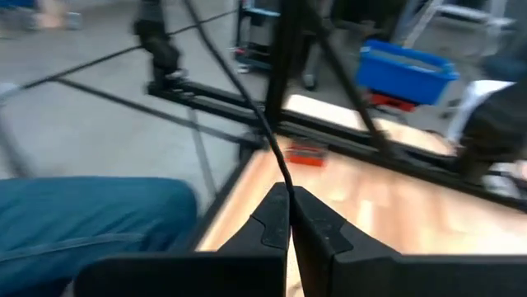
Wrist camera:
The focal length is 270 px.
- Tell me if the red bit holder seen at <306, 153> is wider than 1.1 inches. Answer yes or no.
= yes
